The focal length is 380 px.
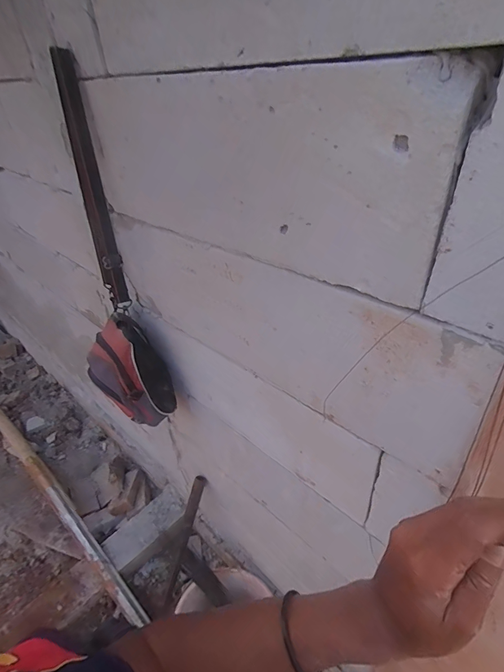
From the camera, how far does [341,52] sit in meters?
0.304

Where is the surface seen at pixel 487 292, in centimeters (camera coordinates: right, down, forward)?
(19.1, -3.5, 30.8)

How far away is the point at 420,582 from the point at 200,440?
0.769 metres

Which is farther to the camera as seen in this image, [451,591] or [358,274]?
[358,274]

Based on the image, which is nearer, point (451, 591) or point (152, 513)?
point (451, 591)

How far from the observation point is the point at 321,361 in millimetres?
478

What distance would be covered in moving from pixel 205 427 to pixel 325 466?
0.364 m

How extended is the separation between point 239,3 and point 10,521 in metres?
1.613

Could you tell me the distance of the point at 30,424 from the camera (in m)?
1.745

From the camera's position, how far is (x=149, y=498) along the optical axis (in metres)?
1.384

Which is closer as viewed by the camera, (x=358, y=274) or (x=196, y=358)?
(x=358, y=274)

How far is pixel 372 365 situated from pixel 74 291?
34.25 inches

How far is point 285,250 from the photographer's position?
0.434 m

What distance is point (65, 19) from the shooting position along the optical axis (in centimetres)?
52.6

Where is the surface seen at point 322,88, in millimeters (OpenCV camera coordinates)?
(59, -209, 320)

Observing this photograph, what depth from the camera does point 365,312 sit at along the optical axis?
0.396 meters

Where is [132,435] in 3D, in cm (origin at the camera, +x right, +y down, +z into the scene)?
(-50.2, 41.9, 159.7)

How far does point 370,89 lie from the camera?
29.6cm

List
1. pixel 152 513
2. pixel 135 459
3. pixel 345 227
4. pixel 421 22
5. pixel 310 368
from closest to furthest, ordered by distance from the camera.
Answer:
pixel 421 22 → pixel 345 227 → pixel 310 368 → pixel 152 513 → pixel 135 459

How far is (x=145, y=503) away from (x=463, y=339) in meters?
1.307

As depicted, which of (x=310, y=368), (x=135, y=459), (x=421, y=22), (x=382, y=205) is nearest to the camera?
(x=421, y=22)

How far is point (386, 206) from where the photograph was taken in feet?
1.082

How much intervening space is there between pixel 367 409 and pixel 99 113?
568 millimetres
